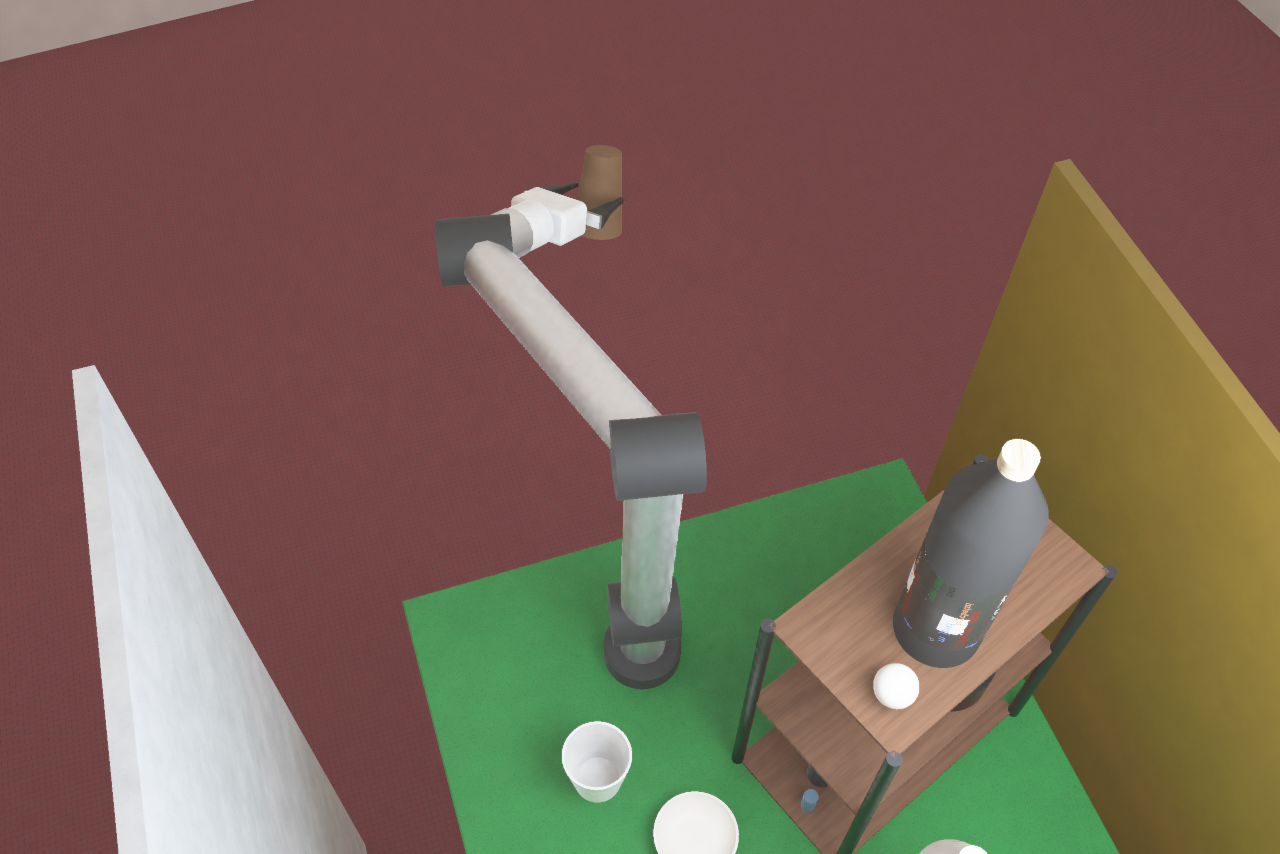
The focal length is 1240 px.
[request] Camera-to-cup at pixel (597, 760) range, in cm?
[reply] 153 centimetres.
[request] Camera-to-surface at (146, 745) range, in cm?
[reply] 97 centimetres.
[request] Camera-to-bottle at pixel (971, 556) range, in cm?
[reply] 104 centimetres.
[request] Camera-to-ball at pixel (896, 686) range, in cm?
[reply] 115 centimetres.
